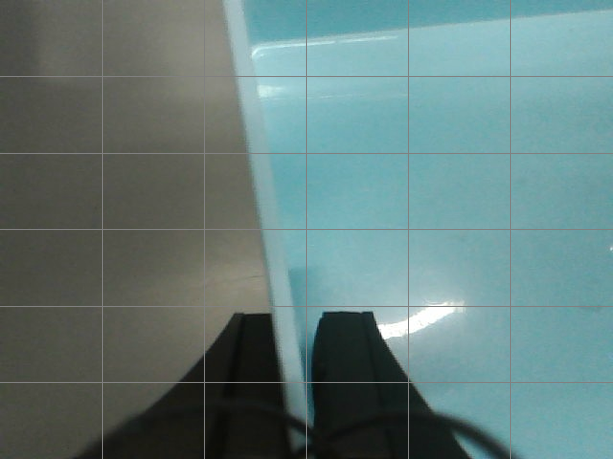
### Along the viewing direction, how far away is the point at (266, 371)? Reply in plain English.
Looking through the camera, the point at (266, 371) is about 8.4 centimetres away.

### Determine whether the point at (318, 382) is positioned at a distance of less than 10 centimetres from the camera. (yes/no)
yes

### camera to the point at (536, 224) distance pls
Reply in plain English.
The distance between the lens and the point at (536, 224) is 18.7 centimetres.

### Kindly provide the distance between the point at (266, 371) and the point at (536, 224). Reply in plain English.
The point at (266, 371) and the point at (536, 224) are 14.6 centimetres apart.

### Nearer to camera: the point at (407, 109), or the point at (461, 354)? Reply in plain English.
Of the point at (407, 109) and the point at (461, 354), the lower depth value goes to the point at (461, 354).

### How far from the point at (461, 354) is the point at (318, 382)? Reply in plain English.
A string stretched from the point at (318, 382) to the point at (461, 354) would measure 9.7 centimetres.

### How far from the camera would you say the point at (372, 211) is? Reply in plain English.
The point at (372, 211) appears at a camera distance of 17.3 centimetres.

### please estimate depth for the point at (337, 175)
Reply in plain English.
From the lens, the point at (337, 175) is about 17.2 centimetres away.

